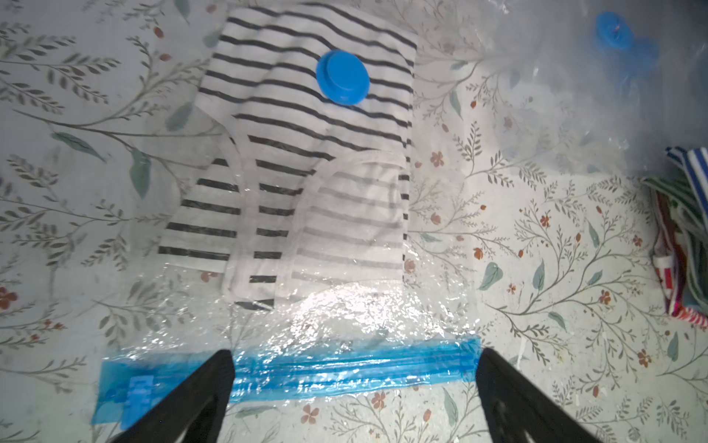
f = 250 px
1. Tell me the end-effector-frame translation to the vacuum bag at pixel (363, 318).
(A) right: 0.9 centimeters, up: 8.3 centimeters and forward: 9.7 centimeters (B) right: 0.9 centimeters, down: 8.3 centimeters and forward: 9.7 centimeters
B
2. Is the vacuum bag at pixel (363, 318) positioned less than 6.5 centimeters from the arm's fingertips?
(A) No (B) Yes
A
